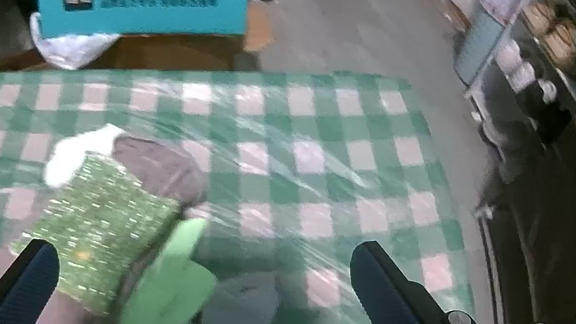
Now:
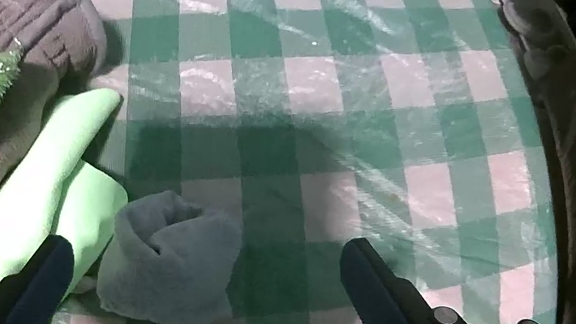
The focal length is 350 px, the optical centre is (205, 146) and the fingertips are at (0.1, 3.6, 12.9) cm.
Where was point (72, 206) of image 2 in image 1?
[187, 281]
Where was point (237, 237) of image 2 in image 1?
[275, 301]
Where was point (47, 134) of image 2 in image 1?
[174, 241]
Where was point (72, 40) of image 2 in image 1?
[187, 190]
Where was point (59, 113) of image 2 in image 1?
[179, 230]
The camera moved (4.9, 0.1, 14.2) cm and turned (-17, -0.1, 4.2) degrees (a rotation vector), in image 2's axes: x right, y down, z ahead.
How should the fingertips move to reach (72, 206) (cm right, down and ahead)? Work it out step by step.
Match in image 1: (187, 281)
Lens distortion: small
With the camera's turn undone = (187, 281) rotated by (17, 0.1, -4.2) degrees = (194, 172)
Disparity in x = 194 - 72 = 122 px
Pixels from centre = 194 - 205 = -11 px
Depth = (focal length · move right - pixels from centre · move ahead) / disparity = (350 · 4.9 - (-11) · 14.2) / 122 = (1715 - (-156.2)) / 122 = 1871.2 / 122 = 15.3 cm
Right of the camera ≈ -6.3 cm
Down from the camera ≈ 2.8 cm
Offset = (right, down, depth) - fingertips = (-6.3, 2.8, 15.3) - (0.1, 3.6, 12.9) = (-6.4, -0.8, 2.4) cm
Would the fingertips close on that exact spot? no
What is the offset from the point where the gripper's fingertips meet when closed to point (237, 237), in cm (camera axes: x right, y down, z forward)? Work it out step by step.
Match in image 1: (275, 301)
Lens distortion: too large to triangulate
Depth by eye ≈ 14.2 cm
Right of the camera = (x - centre x) · depth / focal length = (237 - 205) · 14.2 / 350 = 1.3 cm
Down from the camera = (y - centre y) · depth / focal length = (237 - 146) · 14.2 / 350 = 3.7 cm
Offset = (right, down, depth) - fingertips = (1.3, 3.7, 14.2) - (0.1, 3.6, 12.9) = (1.2, 0.1, 1.3) cm
Would the fingertips close on that exact spot? maybe
